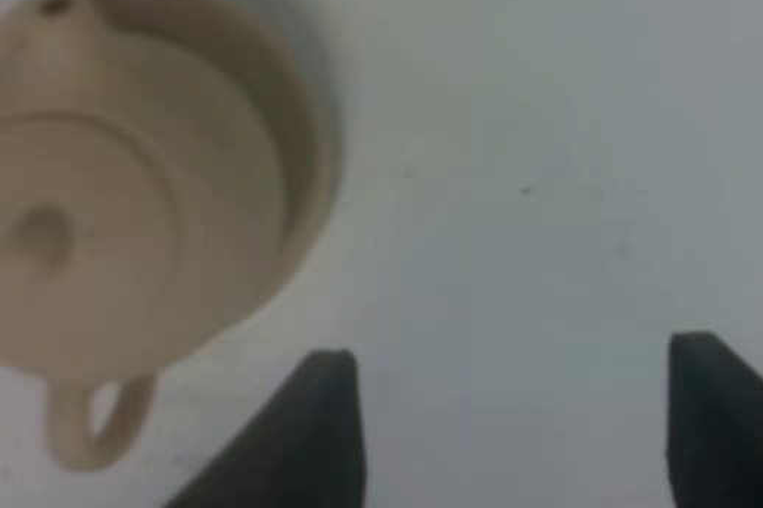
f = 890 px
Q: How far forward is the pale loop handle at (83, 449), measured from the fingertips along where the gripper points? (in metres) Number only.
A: 0.134
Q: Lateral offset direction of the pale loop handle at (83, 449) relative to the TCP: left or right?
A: left
